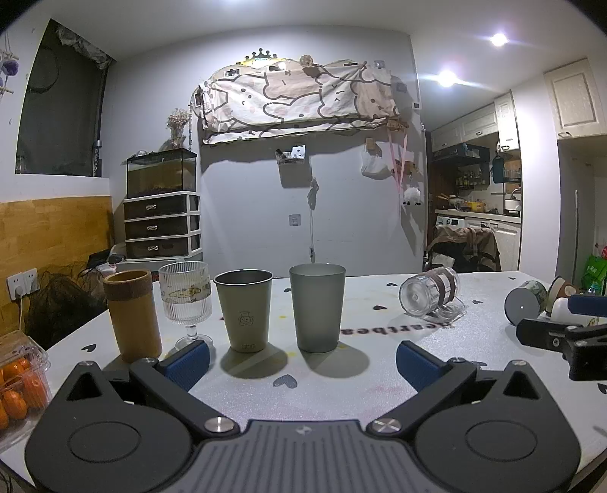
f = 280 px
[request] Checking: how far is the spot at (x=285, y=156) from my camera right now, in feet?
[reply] 4.0
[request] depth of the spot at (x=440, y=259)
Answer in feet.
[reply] 4.4
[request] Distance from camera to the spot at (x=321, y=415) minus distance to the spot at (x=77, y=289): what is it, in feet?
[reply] -1.7
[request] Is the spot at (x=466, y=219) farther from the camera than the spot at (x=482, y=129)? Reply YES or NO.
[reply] YES
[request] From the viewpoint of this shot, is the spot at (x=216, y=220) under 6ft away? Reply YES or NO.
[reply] YES
